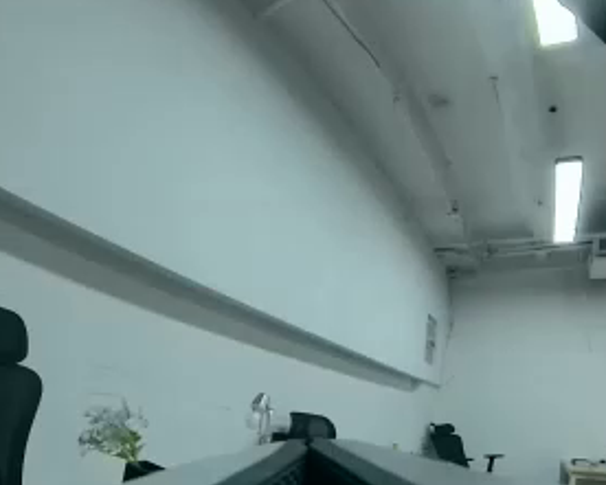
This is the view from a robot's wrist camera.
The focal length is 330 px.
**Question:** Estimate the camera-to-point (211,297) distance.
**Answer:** 4.9ft

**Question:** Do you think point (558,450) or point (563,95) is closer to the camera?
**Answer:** Point (563,95)

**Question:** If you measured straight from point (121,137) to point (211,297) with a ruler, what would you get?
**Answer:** 2.6ft

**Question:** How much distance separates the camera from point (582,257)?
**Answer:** 11.0ft

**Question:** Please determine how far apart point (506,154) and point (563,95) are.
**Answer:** 2.3ft

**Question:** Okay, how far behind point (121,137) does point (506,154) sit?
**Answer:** 5.0ft

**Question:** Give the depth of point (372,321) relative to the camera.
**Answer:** 7.9ft

